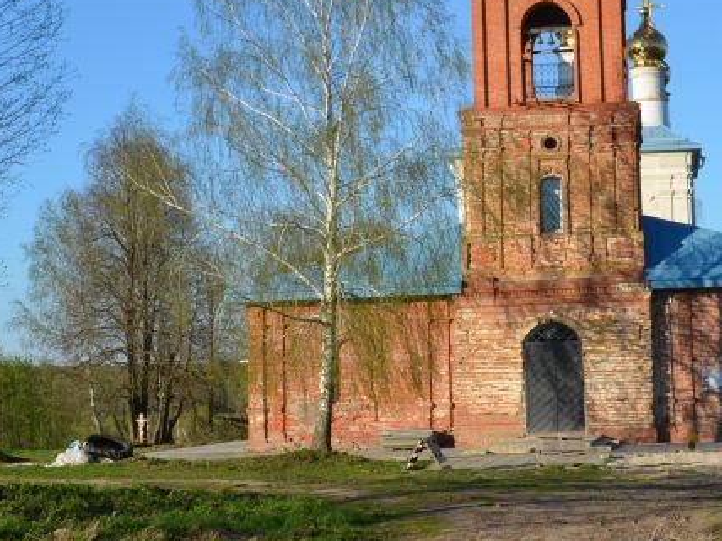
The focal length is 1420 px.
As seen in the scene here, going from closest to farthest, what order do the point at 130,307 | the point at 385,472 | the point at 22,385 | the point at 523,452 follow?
the point at 385,472 → the point at 523,452 → the point at 130,307 → the point at 22,385

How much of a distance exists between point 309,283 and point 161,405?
16552mm

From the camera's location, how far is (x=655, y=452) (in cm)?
2383

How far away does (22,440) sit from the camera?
48464mm

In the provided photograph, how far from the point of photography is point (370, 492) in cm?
1777

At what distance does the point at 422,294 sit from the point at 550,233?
12.4 ft

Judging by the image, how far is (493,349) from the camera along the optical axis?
26379 millimetres

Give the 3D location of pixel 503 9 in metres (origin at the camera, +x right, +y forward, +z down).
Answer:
(2.70, 26.58, -4.96)

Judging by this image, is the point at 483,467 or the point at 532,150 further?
the point at 532,150

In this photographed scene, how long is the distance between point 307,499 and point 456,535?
331 centimetres

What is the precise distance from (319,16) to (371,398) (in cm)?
744

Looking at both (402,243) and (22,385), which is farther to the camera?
(22,385)

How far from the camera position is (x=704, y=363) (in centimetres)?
2623

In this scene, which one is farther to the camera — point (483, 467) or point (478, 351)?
point (478, 351)

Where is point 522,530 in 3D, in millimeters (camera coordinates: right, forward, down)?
(1548, 13731, 2464)

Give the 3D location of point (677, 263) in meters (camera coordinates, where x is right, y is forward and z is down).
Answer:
(6.06, 26.93, -0.12)

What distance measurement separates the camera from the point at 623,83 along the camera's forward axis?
2625 cm

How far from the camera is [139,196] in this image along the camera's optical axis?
118ft

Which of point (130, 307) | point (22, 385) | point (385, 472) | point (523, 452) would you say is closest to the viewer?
point (385, 472)

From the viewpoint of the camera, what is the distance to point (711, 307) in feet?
86.1

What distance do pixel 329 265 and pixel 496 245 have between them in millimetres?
5168

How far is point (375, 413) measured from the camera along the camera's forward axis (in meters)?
27.2

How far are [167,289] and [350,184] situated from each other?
56.1 feet
